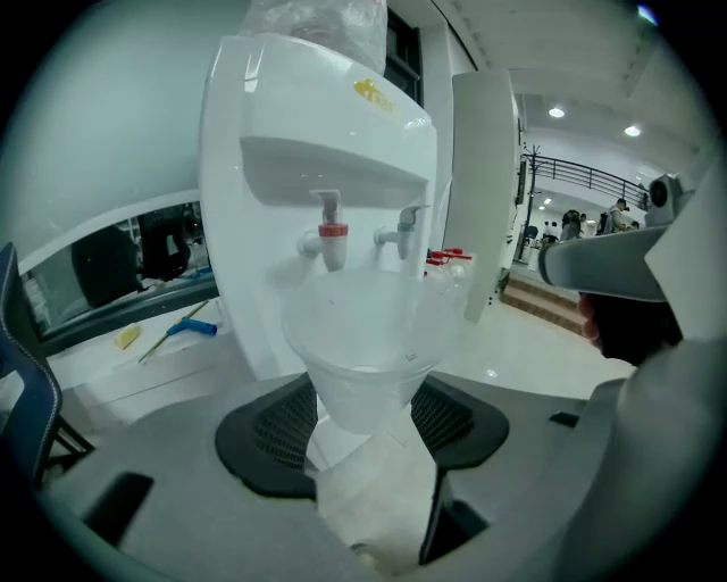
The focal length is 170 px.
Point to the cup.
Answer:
(358, 341)

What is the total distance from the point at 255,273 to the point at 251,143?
0.10 metres

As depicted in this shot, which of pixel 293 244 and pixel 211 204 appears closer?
pixel 211 204

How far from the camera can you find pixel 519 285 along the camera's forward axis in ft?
4.67

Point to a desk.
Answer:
(136, 341)

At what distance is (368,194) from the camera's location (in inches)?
7.58

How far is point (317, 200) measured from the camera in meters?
0.16

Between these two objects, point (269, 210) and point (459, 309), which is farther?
point (459, 309)

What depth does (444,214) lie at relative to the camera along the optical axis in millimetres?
1110

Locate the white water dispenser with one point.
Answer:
(324,172)

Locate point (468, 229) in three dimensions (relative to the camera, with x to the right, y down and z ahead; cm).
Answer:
(70.8, -39.8, 102.3)

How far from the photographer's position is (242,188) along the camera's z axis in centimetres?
9.4

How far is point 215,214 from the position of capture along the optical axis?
0.09 meters

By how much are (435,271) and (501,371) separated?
2.295 feet

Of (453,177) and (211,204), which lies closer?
(211,204)

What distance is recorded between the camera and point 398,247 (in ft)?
0.72

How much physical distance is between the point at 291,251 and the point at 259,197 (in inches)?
2.30

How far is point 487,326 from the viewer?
1.10 m

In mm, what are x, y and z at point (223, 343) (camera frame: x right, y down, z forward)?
(-386, 154, 381)

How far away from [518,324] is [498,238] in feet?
2.47
